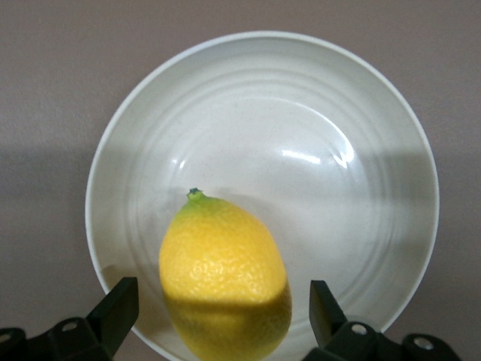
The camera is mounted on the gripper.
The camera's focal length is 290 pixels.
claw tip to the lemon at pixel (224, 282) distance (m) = 0.046
